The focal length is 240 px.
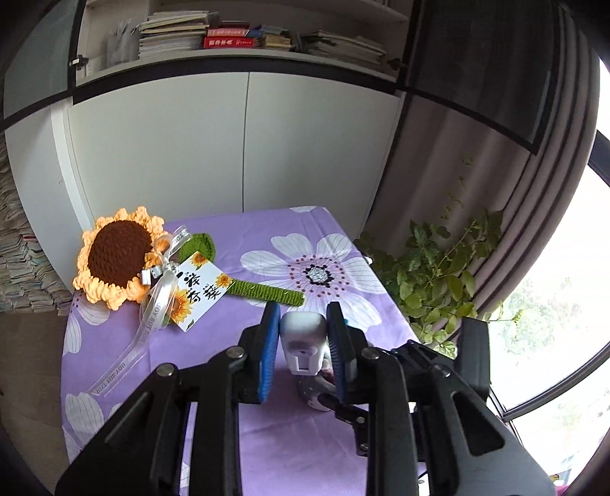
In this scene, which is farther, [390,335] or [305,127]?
[305,127]

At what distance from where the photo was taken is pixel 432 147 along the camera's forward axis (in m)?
0.678

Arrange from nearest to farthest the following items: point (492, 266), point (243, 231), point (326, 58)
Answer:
point (243, 231) < point (326, 58) < point (492, 266)

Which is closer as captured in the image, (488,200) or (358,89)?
(488,200)

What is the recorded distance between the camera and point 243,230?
47.4 centimetres

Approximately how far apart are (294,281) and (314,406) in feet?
0.694

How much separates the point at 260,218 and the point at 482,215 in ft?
2.025

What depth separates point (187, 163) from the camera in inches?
22.20

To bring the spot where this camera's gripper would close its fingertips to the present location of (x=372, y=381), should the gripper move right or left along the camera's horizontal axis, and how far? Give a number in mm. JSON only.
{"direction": "right", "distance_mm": 23}

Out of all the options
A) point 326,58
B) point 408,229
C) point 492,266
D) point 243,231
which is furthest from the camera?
point 408,229

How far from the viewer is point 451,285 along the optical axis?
1.925 feet

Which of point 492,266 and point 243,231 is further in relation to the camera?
point 492,266

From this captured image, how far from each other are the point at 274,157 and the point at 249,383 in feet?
2.252

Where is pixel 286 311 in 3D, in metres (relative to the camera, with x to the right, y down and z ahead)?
(-0.031, 0.095, 0.351)

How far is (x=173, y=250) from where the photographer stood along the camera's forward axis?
0.346 m

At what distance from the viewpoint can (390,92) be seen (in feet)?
2.134

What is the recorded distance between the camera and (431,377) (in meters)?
0.060

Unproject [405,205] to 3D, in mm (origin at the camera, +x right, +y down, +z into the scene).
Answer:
(395, -175, 858)

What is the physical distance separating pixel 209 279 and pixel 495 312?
79.1cm

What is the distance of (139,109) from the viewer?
1.301 feet

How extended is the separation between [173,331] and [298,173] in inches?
24.02

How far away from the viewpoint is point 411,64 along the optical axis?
0.555 meters

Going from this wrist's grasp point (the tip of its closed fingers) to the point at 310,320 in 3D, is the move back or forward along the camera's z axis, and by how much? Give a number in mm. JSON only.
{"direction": "back", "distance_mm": 19}

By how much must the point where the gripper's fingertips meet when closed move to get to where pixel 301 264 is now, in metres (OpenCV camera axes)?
(-0.008, -0.006, 0.293)

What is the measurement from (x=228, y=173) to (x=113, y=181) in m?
0.365

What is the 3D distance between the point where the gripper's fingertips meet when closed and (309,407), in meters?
0.199

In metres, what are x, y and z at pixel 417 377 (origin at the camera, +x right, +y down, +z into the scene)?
(0.038, 0.043, 0.064)
